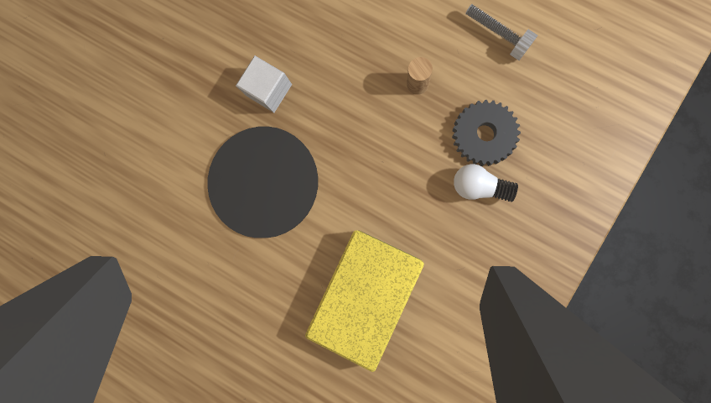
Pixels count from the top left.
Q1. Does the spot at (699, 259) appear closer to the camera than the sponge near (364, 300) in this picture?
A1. no

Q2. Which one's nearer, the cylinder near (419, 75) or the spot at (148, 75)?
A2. the cylinder near (419, 75)

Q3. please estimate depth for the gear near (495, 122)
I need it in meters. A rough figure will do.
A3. approximately 0.37 meters

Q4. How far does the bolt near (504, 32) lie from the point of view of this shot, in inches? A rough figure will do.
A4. approximately 15 inches

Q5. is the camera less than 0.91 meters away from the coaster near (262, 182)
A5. yes

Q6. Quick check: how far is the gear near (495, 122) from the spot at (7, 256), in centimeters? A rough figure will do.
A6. approximately 46 centimeters

